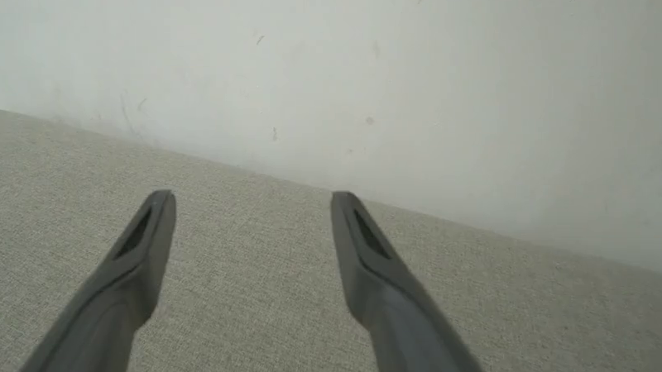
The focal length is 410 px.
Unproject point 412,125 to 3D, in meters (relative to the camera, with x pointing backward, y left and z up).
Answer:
(-0.502, -0.093, 0.072)

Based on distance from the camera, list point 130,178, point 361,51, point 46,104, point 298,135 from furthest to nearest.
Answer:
point 46,104 → point 298,135 → point 361,51 → point 130,178

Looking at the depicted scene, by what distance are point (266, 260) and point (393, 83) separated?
268 millimetres

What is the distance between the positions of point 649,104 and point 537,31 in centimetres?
12.6

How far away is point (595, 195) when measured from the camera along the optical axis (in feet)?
1.627

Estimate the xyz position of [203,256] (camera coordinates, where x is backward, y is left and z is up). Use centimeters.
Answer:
(-30.9, 9.8, -5.5)

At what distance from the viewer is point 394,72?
47.4cm

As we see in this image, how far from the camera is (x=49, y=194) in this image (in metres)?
0.340

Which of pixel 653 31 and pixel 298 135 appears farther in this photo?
pixel 298 135

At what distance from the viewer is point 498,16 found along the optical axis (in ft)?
1.389

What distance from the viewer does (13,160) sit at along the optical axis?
1.261ft

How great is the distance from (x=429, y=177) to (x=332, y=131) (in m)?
0.131

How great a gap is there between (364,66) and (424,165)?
0.142 m

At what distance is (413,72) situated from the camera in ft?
1.541

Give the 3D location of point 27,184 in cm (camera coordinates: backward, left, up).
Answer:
(-34.9, 29.0, -0.1)

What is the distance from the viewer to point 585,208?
507 millimetres

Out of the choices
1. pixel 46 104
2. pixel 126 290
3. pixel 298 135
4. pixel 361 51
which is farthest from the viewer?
pixel 46 104

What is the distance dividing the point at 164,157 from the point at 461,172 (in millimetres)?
349

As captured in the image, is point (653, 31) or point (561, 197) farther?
point (561, 197)

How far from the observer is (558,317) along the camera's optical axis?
33.4cm

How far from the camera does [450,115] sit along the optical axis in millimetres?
486

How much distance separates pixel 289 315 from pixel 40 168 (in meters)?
0.307
